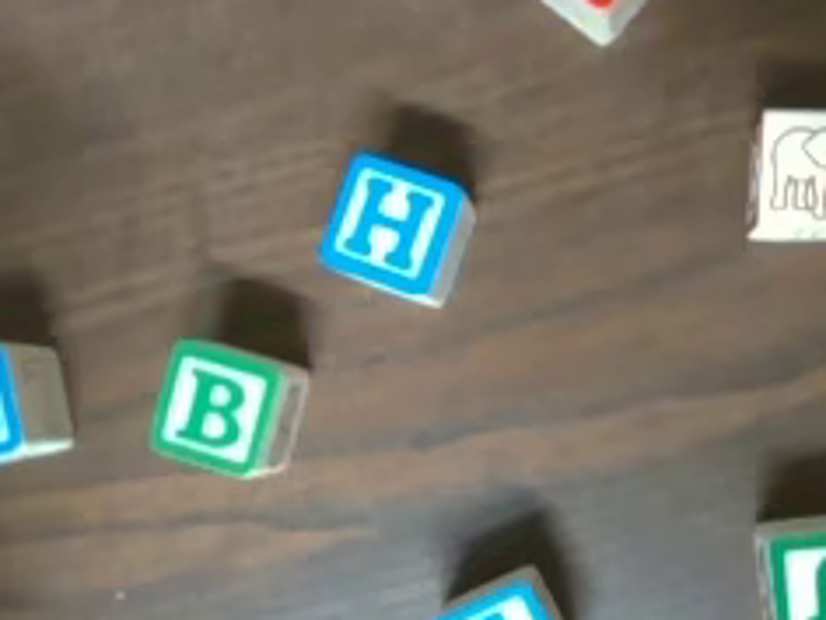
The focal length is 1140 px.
Q: If the arm must approach the blue-edged block located at (404, 218) from the side without crossing over the green-lettered block located at (232, 401) in the image, should it come from the left or right?
A: right
Q: For a person facing the camera, which one is on their right, the blue-edged block located at (404, 218) or the green-lettered block located at (232, 401)?
A: the green-lettered block
Q: Reading the photo row by row from the top, which of the blue-edged block located at (404, 218) or the green-lettered block located at (232, 401) would you reach first?
A: the blue-edged block
